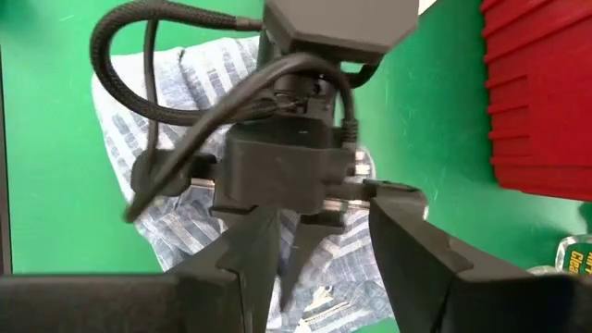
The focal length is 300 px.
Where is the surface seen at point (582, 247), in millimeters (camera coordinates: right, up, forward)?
(367, -103, 381)

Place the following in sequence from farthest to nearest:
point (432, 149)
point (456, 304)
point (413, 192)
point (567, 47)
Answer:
point (432, 149) → point (567, 47) → point (413, 192) → point (456, 304)

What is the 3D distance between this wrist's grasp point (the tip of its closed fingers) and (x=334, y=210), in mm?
78

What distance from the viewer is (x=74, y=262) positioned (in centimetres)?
31.1

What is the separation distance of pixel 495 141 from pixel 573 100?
0.108m

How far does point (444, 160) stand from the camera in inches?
14.73

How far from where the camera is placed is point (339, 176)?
13.5 cm

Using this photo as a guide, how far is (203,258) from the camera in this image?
0.211 ft

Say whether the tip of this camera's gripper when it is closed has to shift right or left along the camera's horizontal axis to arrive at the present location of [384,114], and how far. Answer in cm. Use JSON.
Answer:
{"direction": "right", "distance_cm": 9.6}

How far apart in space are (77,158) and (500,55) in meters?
0.483

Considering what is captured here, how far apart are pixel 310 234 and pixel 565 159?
0.267 meters

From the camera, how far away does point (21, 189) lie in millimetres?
303

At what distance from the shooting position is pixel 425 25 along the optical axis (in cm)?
36.8

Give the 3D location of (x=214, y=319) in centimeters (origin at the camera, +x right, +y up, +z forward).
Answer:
(-1.3, -2.5, 4.9)

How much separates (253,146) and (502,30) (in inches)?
14.37

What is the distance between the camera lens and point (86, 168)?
12.27 inches

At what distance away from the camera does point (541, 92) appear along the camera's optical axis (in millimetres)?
296

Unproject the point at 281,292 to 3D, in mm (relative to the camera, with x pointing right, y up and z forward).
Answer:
(-10, -86, 205)

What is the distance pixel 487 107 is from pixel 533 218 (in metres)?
0.162

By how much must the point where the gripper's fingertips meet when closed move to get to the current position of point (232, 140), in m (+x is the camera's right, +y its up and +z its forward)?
(-0.039, 0.030, 0.023)

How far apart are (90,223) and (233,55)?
23.1cm

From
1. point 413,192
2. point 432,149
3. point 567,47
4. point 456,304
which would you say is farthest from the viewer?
point 432,149

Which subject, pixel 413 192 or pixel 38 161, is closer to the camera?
pixel 413 192

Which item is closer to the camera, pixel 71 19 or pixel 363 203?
pixel 363 203

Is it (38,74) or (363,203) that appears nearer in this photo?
(363,203)

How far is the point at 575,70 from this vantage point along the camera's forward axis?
0.262 metres

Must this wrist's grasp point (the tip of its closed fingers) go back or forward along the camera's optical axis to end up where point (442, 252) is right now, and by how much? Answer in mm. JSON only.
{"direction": "back", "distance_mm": 43}
